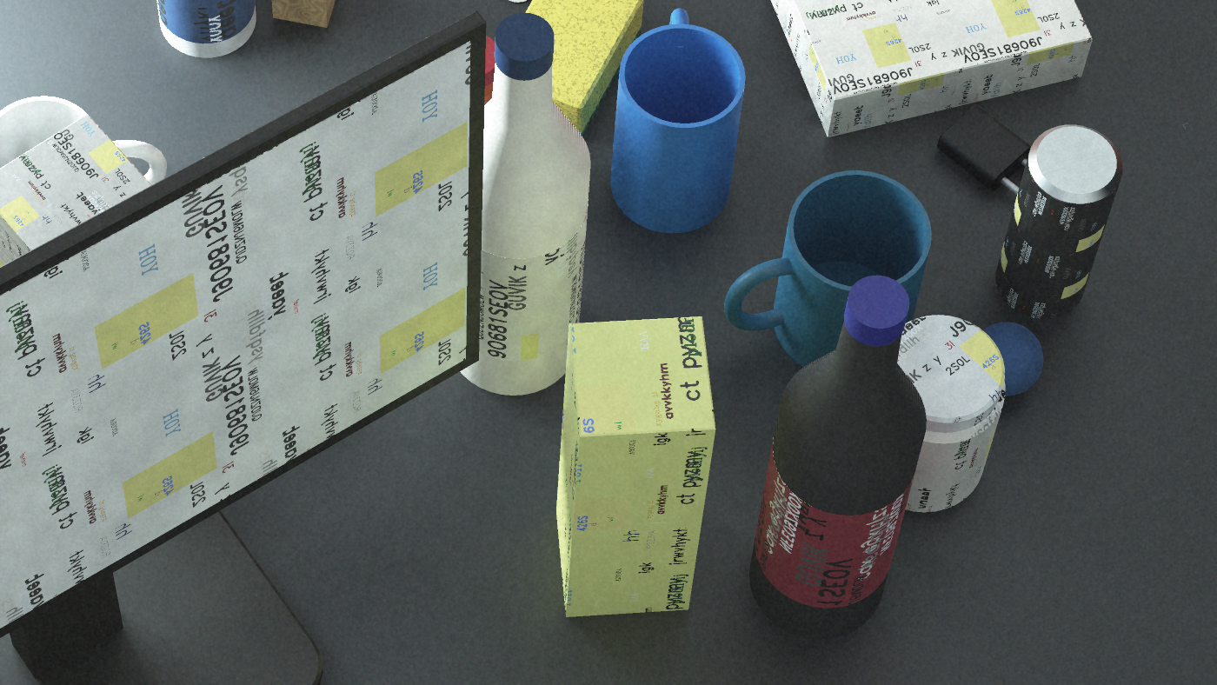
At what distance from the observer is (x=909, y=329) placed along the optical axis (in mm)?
1809

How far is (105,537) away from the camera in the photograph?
1.69m

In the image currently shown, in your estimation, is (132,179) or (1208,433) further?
(1208,433)

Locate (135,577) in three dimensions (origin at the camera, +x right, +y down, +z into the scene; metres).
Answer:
(-0.261, 0.130, 1.819)

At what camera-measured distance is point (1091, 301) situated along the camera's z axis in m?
1.95

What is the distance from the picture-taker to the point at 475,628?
1.82 meters

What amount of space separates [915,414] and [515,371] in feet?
0.96

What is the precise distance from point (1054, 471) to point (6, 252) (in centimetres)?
60.5

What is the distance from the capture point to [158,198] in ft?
4.82

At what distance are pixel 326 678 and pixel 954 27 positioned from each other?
1.823 ft

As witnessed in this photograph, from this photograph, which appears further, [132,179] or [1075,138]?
[1075,138]

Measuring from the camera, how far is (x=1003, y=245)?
6.311 ft

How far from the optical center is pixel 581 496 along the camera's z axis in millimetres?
1705

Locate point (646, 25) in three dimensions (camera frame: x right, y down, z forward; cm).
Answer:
(2.3, -19.6, 203.6)

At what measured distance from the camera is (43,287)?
1466mm

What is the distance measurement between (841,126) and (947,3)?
10.0 cm

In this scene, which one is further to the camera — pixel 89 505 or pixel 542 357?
pixel 542 357
